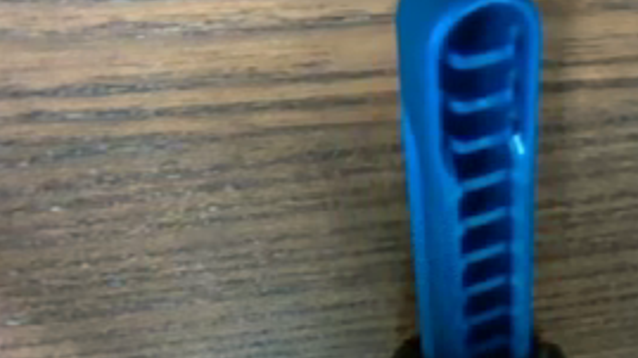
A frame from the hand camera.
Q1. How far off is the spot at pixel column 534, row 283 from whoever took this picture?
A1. That's 3.5 inches.

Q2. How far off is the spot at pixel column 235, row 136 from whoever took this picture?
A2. That's 3.2 inches.

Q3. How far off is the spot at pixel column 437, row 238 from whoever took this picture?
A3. That's 3.1 inches.

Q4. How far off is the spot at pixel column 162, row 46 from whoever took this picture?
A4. That's 3.0 inches.

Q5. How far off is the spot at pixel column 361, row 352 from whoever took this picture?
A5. That's 3.9 inches.

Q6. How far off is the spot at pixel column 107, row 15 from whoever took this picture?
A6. That's 3.0 inches.

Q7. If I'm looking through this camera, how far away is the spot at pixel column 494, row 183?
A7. Around 3.0 inches.

